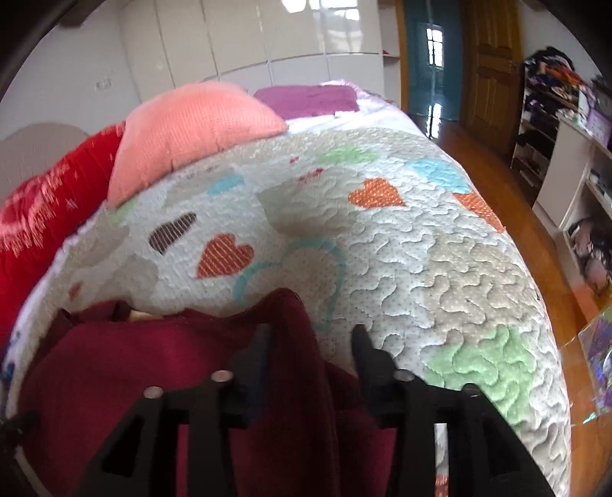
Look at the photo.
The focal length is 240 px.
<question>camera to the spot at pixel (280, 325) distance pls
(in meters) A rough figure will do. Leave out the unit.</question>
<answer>0.14</answer>
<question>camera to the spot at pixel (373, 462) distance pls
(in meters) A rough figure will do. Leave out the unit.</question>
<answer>0.09</answer>
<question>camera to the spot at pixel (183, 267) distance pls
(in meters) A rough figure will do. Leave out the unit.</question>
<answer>0.22</answer>
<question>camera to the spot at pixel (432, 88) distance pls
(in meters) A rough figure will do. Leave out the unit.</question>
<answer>1.84</answer>
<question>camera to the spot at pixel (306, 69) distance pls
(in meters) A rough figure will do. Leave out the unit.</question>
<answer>1.29</answer>
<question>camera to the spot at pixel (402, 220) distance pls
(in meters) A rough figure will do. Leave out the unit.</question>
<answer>0.21</answer>
